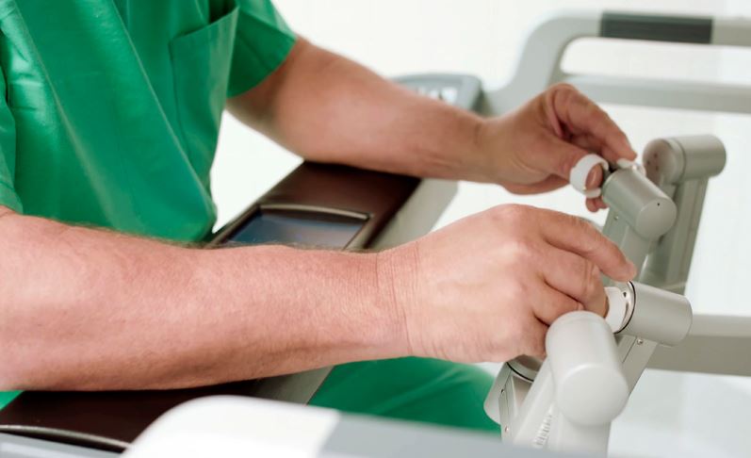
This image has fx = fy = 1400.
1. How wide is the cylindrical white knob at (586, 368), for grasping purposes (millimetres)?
40 millimetres, roughly.
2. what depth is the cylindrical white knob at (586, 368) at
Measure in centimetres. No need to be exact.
Somewhere near 80 centimetres.
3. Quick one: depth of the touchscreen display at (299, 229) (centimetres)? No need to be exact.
The camera is 122 centimetres from the touchscreen display at (299, 229).
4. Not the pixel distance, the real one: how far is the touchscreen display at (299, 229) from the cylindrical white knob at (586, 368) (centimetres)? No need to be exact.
I'd say 47 centimetres.
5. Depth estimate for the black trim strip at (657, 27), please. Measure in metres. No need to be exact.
It's 1.46 metres away.
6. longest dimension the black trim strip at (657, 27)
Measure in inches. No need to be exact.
It's 5 inches long.
